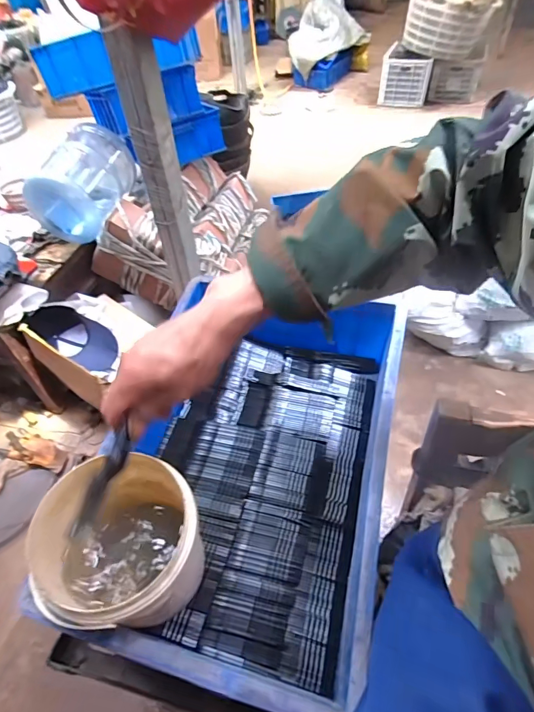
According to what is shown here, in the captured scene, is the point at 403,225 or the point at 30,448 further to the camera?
the point at 30,448

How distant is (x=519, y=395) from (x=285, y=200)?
1.586 metres

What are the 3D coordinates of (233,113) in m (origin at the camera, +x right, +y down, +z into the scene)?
(-0.176, -1.246, 2.143)

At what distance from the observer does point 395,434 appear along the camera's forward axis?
1.416 metres

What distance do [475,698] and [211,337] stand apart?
28.4 centimetres

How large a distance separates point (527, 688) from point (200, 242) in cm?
156.9

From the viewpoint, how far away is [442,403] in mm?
412

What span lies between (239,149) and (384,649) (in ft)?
8.237

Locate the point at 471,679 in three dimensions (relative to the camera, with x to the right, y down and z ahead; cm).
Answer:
(12.4, 19.6, 23.9)

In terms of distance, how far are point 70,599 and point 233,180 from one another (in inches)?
74.81

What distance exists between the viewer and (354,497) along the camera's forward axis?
56.7cm

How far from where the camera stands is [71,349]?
1415mm

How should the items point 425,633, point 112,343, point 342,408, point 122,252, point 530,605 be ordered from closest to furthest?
point 530,605, point 425,633, point 342,408, point 112,343, point 122,252

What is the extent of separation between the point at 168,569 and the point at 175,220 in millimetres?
1068

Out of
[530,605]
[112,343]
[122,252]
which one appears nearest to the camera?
[530,605]

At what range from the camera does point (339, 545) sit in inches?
20.56

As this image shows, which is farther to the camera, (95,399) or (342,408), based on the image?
(95,399)

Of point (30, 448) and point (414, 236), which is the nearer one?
point (414, 236)

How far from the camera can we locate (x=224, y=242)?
171.8cm

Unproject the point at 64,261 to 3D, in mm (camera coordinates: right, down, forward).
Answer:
(-741, -343, 1471)

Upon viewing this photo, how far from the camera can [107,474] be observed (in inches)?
13.47

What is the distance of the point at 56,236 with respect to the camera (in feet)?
5.062

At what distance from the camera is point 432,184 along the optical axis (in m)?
0.284
